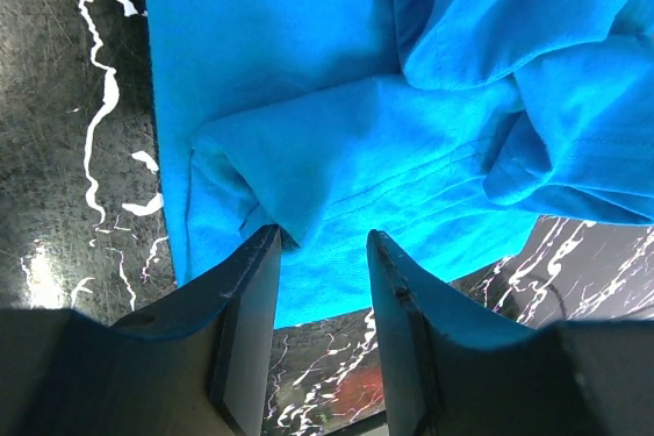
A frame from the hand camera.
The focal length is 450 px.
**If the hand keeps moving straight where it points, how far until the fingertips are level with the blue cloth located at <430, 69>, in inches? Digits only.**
1.4

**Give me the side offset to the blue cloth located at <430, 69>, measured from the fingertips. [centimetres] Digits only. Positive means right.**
+3.3

